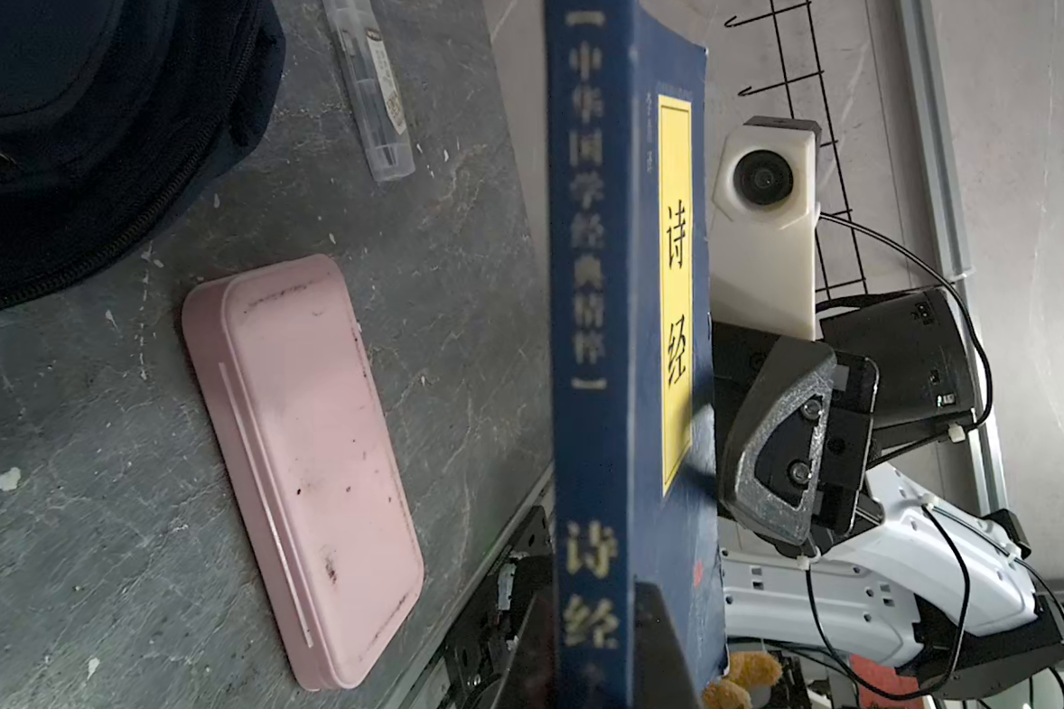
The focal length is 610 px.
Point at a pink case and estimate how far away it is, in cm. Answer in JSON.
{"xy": [273, 333], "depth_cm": 29.1}
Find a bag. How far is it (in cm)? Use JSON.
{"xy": [8, 35], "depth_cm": 17.6}
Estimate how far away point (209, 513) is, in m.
0.275
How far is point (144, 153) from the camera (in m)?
0.222
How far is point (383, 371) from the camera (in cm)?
41.6
